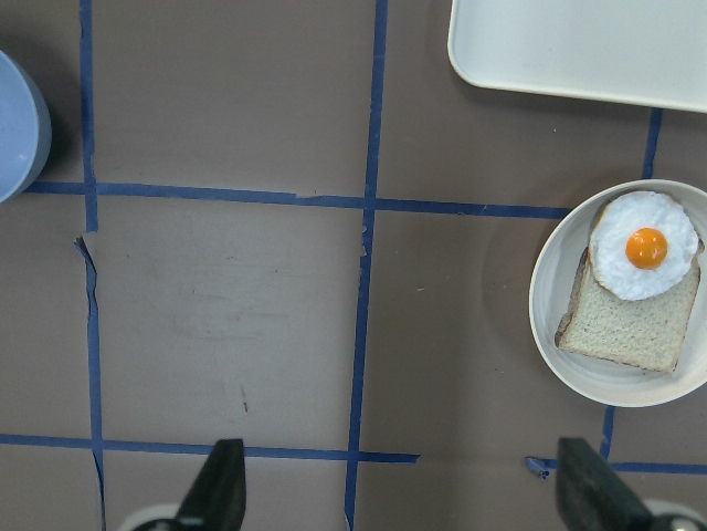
Q: Along the viewing direction, how far away is the blue bowl at column 17, row 123? (Unit: millimeters) Roughly is fine.
A: Looks like 419mm.
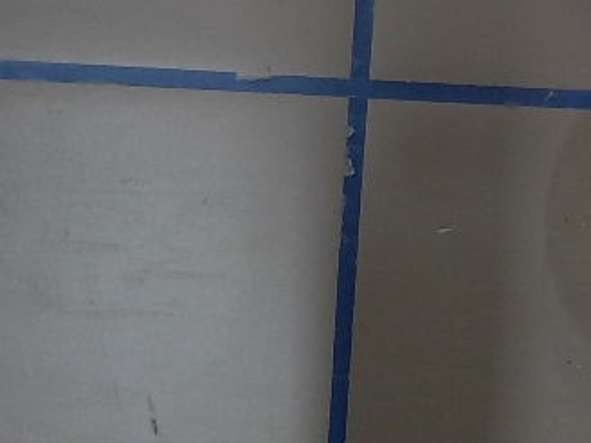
Q: Along the viewing direction, how far away is the point at column 186, row 119? (Unit: millimeters) Roughly is fine.
A: Looks like 437mm.
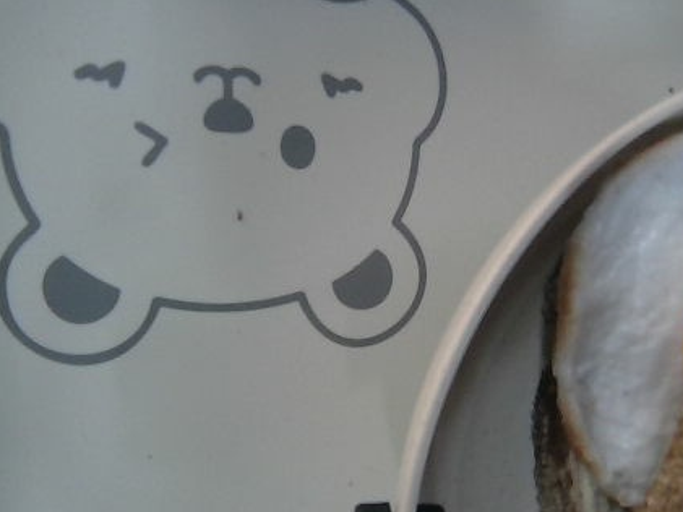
Q: Along the viewing direction, how far away is the point at column 388, row 204? (Unit: millimeters) Roughly is fine.
A: Looks like 198mm.
